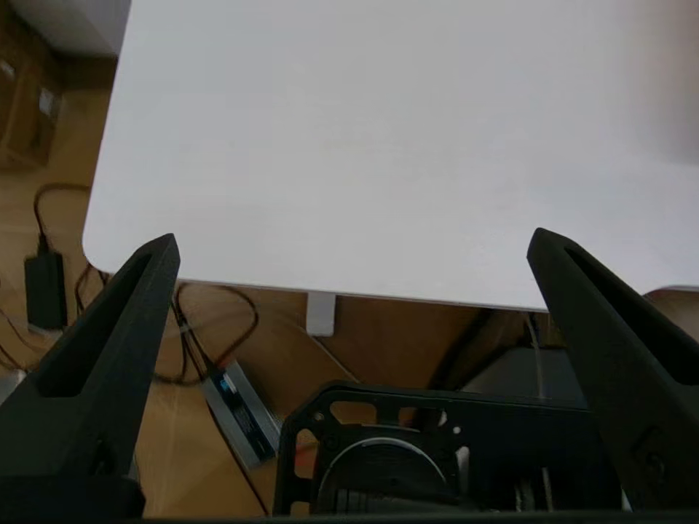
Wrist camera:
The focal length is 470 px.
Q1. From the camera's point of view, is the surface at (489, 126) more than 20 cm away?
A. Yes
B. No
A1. A

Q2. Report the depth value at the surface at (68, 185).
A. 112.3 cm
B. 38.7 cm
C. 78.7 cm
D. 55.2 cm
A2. A

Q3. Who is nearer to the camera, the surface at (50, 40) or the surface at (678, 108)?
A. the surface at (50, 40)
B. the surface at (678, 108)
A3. B

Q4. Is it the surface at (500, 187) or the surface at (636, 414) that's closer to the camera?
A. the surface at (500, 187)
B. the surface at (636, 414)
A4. B

